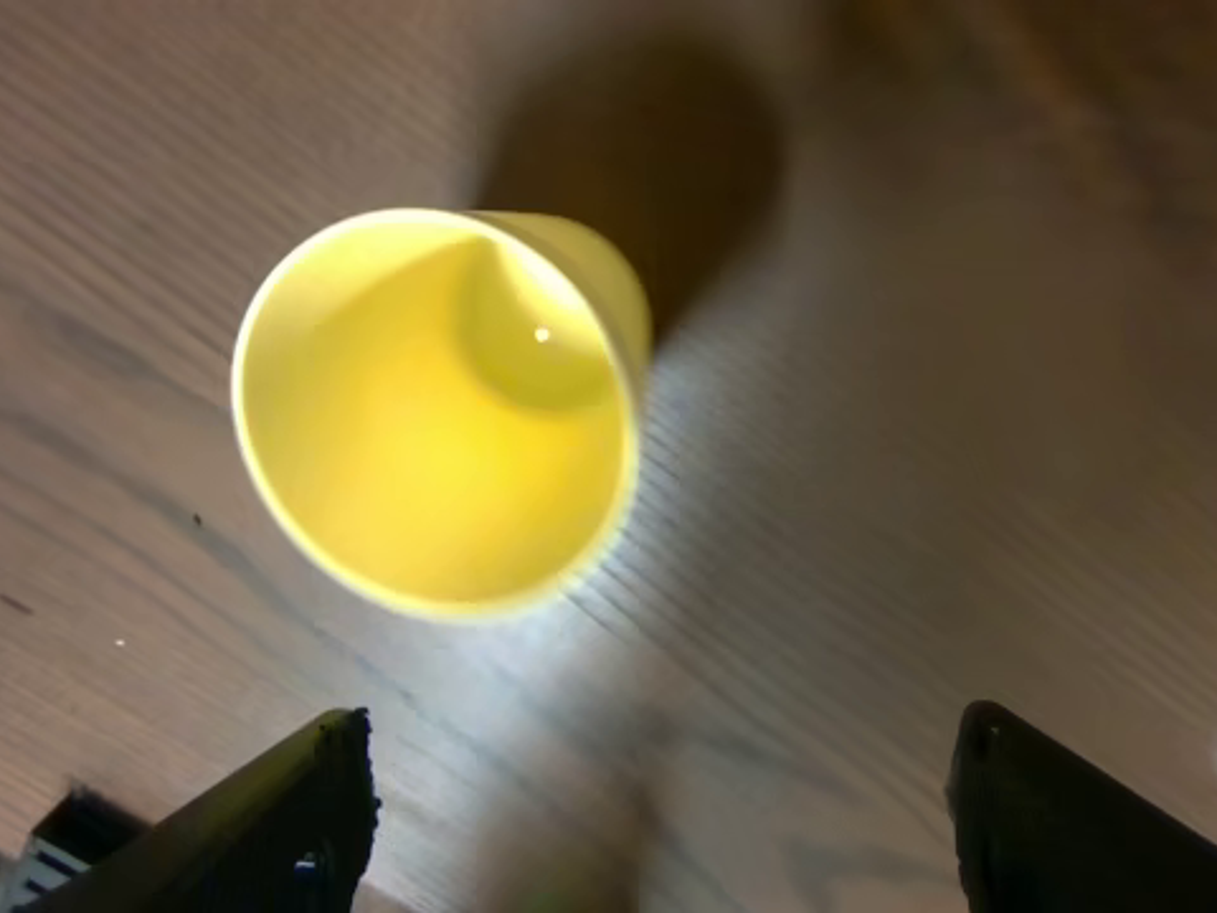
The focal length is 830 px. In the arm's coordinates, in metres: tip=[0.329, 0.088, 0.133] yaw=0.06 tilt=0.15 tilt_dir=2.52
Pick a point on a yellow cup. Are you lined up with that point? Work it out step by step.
Yellow cup: pixel (444, 346)
Where the gripper would land: (704, 399)
Error right in the picture ≈ -0.069 m
Error up in the picture ≈ 0.014 m
Picture right, in the arm's axes = (cos(yaw), sin(yaw)) = (cos(0.06), sin(0.06)) = (0.998, 0.060)
Picture up, in the arm's axes = (-sin(yaw), cos(yaw)) = (-0.060, 0.998)
Move = error right × picture right + error up × picture up = -0.069 × (0.998, 0.060) + 0.014 × (-0.060, 0.998) = (-0.070, 0.010) m
New position = tip + move = (0.329, 0.088) + (-0.070, 0.010) = (0.259, 0.098) m
Distance to move = √((-0.070)² + 0.010²) = 0.071 m
Lined up (within 0.02 m)? 0.071 ≥ 0.02, so no
